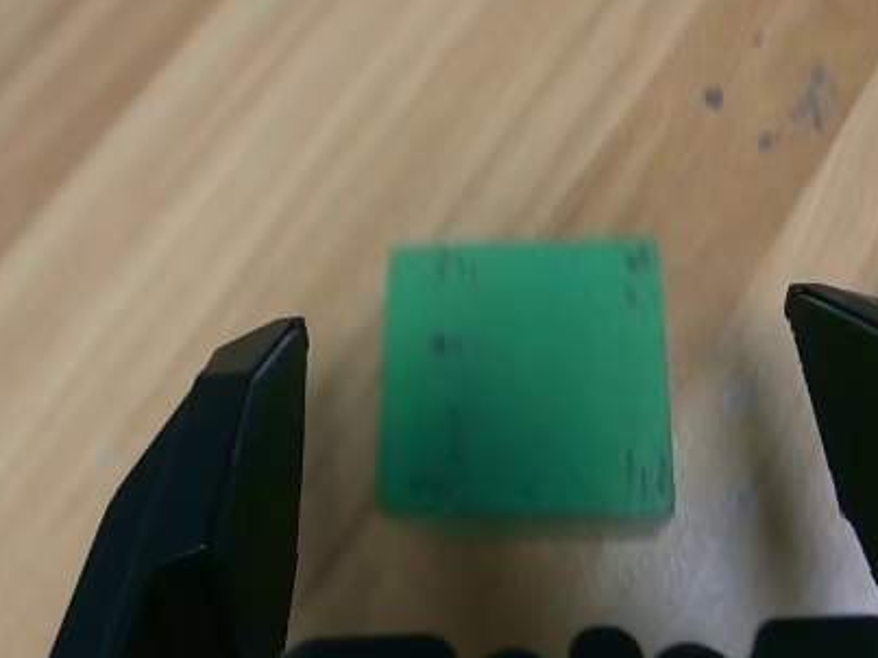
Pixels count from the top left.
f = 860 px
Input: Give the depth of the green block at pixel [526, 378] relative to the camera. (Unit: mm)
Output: The green block at pixel [526, 378] sits about 122 mm away.
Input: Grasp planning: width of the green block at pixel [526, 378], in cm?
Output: About 4.1 cm, judging by the image.
